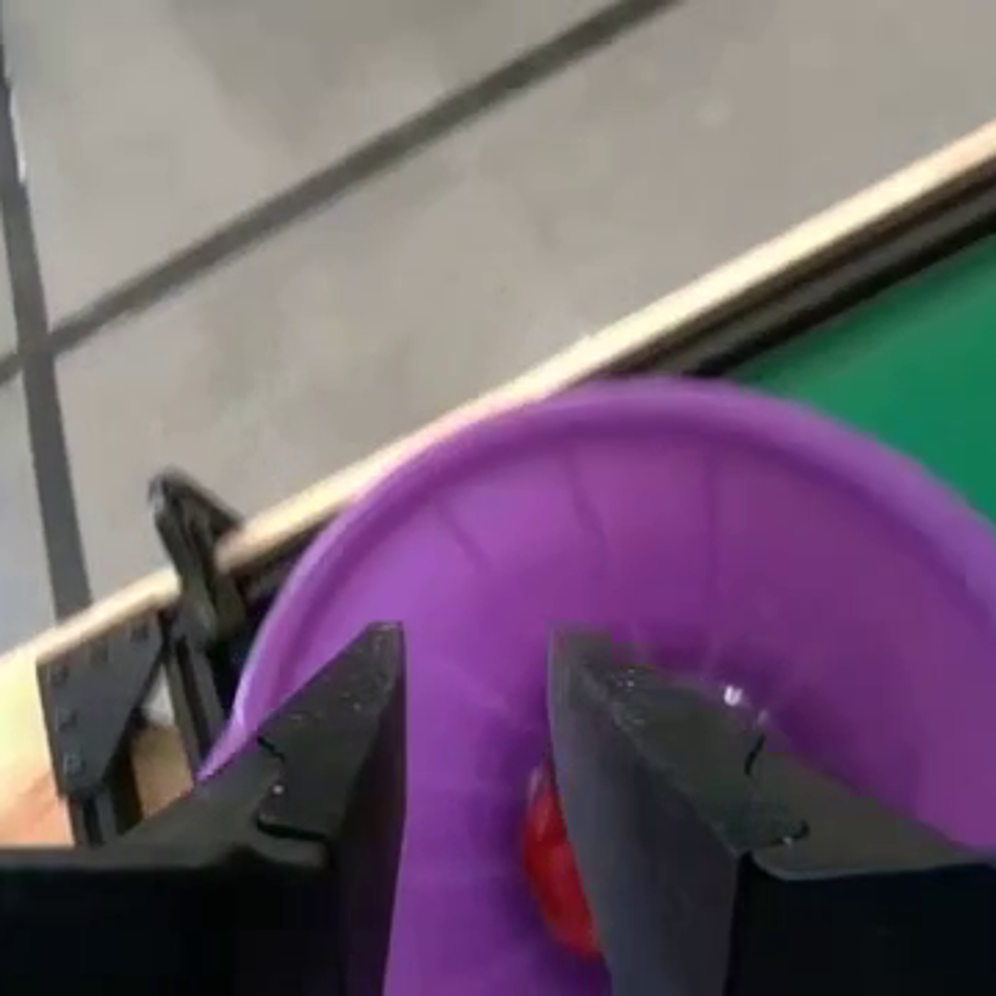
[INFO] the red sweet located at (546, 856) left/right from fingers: 0.033 metres right
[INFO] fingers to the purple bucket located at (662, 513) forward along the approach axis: 0.114 metres
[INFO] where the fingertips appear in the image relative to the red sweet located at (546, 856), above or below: above
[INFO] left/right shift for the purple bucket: 0.056 metres right
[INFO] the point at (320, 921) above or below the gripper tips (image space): below
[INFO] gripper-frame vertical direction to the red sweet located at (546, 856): down
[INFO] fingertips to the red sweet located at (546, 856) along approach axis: 0.116 metres
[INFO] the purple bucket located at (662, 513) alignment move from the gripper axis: 0.056 metres right and 0.023 metres down
